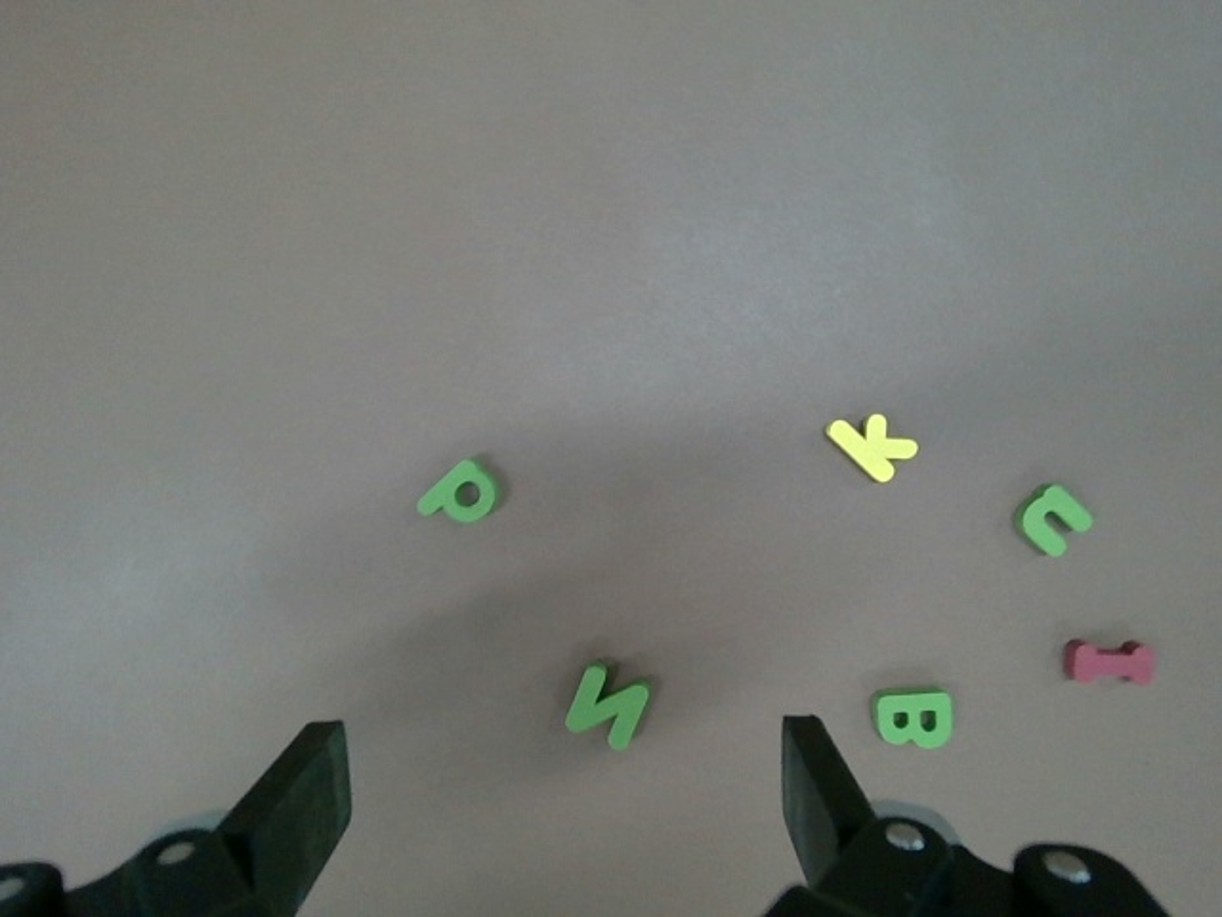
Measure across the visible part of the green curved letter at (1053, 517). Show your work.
Actual span ≈ 2.5 cm
Endpoints: (1030, 542), (1073, 498)
Span in pixels = √((1073 − 1030)² + (542 − 498)²) = 62 px
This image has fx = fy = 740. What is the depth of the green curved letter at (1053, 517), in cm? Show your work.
Depth = focal length × actual span / span in pixels = 740 × 2.5 / 62 = 29.8 cm
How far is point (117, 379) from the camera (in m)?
0.328
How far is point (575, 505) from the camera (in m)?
0.322
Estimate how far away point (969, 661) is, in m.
0.319
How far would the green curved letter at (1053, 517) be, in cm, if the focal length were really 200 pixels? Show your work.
Depth = focal length × actual span / span in pixels = 200 × 2.5 / 62 = 8.1 cm
